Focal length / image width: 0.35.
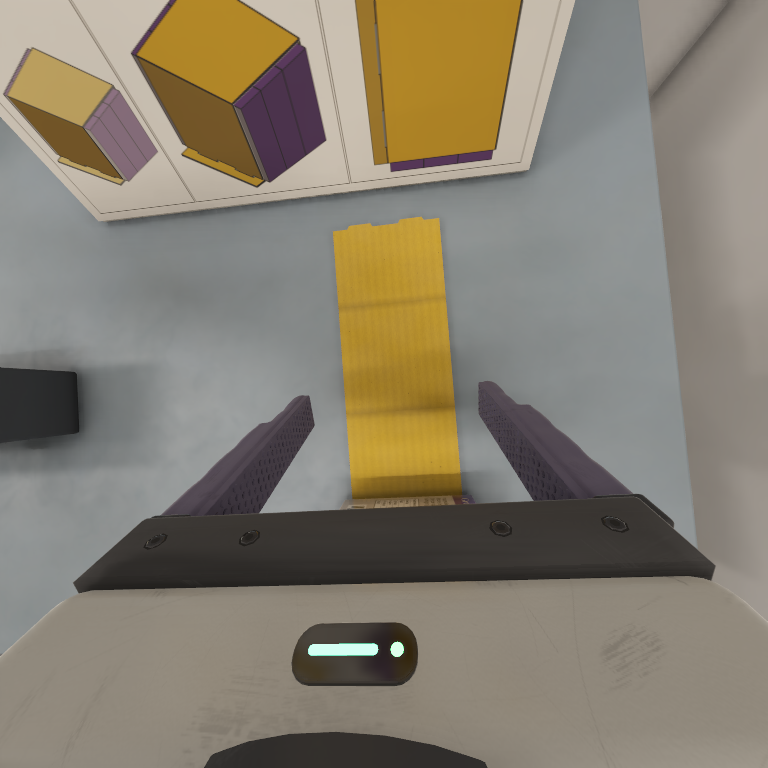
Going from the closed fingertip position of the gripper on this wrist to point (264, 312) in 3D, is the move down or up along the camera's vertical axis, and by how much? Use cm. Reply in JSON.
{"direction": "up", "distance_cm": 8.4}

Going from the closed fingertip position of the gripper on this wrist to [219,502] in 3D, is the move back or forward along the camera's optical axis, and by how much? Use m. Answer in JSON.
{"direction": "back", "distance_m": 0.103}

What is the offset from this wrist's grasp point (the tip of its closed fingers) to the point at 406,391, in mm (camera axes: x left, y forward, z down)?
(-14, 62, -8)

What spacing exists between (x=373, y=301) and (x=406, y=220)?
0.266ft

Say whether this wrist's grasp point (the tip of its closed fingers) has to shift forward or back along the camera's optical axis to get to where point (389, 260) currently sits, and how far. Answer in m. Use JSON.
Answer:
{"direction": "forward", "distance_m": 0.066}

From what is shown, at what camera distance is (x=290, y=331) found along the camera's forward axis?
28.3 cm

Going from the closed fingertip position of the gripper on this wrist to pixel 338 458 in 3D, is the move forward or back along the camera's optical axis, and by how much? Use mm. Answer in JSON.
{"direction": "forward", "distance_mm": 68}

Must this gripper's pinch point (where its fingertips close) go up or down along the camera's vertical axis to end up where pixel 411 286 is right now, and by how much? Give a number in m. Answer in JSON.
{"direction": "up", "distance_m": 0.104}

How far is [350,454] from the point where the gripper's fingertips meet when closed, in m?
0.09

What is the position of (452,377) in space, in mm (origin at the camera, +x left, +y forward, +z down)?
(-62, 267, -6)

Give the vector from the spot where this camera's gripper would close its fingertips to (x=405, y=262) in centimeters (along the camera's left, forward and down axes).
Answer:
(-1.3, 6.5, -12.7)

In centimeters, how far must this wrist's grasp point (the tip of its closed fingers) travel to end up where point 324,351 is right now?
10.6

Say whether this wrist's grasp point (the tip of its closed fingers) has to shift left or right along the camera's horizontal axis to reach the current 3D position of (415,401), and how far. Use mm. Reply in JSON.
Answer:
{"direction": "right", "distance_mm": 22}

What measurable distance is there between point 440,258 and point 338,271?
0.10 meters

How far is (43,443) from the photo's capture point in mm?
304

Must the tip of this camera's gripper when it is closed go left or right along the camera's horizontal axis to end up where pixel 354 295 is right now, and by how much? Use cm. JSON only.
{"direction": "left", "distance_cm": 3.4}

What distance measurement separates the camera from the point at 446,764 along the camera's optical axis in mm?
32

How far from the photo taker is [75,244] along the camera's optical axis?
0.31 metres

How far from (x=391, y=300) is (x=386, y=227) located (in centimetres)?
6.9

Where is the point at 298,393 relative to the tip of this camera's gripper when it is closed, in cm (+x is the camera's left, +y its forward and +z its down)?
(8.8, 7.3, -0.5)
